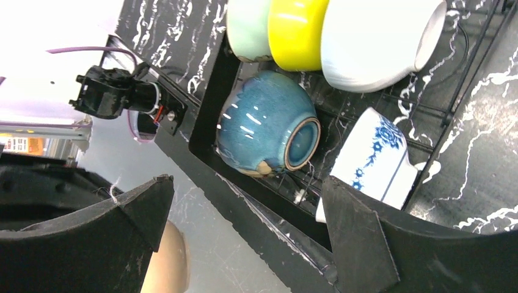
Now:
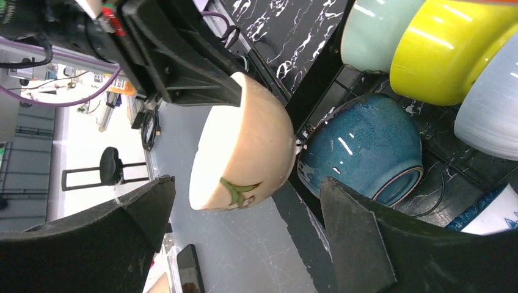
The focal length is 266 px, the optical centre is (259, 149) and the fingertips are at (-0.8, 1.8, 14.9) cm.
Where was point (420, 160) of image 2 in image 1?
[314, 114]
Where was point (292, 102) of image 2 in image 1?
[204, 105]
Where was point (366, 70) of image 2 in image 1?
[256, 58]
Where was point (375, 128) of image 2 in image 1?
[273, 97]
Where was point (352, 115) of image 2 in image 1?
[252, 90]
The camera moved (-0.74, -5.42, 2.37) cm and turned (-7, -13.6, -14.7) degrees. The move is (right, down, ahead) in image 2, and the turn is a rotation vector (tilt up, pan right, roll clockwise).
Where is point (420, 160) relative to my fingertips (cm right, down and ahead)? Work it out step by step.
In image 1: (314, 114)
Lens distortion: small
Corrected for the turn = (314, 114) rotated by (7, 13.6, 14.7) degrees = (399, 101)
Shift in y = 101 - 160 = -59 px
Pixels from centre = 101 - 149 = -48 px
Depth = (focal length · move down - pixels from centre · move ahead) / shift = (266 · (-5.42) - (-48) · 2.37) / (-59) = (-1441.72 - (-113.76)) / (-59) = -1327.96 / (-59) = 22.5 cm
Right of the camera ≈ 13.8 cm
Down from the camera ≈ 1.0 cm
From the fingertips = (right, down, depth) - fingertips = (13.8, 1.0, 22.5) - (-0.8, 1.8, 14.9) = (14.6, -0.8, 7.6) cm
Between the fingers? no
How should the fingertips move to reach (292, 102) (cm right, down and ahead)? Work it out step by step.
In image 1: (204, 105)
Lens distortion: small
Corrected for the turn = (204, 105) rotated by (7, 13.6, 14.7) degrees = (284, 67)
Shift in y = 67 - 102 = -35 px
Pixels from centre = 67 - 149 = -82 px
Depth = (focal length · move down - pixels from centre · move ahead) / shift = (266 · (-5.42) - (-82) · 2.37) / (-35) = (-1441.72 - (-194.34)) / (-35) = -1247.38 / (-35) = 35.6 cm
Right of the camera = (x - centre x) · depth / focal length = (292 - 259) · 35.6 / 266 = 4.4 cm
Down from the camera = (y - centre y) · depth / focal length = (102 - 149) · 35.6 / 266 = -6.3 cm
From the fingertips = (right, down, depth) - fingertips = (4.4, -6.3, 35.6) - (-0.8, 1.8, 14.9) = (5.2, -8.1, 20.7) cm
Between the fingers? no
